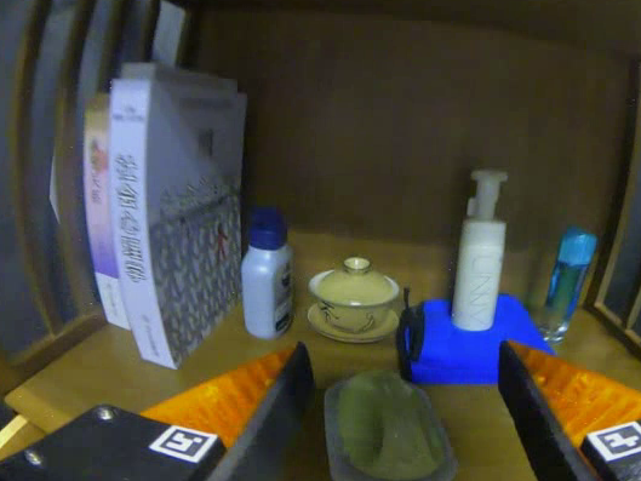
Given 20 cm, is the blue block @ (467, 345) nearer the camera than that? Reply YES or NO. NO.
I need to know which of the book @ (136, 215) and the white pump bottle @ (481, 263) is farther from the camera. The white pump bottle.
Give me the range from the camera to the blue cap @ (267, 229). 32.3 cm.
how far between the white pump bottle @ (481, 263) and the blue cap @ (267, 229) 19.0 cm.
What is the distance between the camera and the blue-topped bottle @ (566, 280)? 31.6 cm.
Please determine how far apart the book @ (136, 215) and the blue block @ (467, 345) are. 28.7 cm.
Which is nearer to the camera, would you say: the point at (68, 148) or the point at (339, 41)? The point at (68, 148).
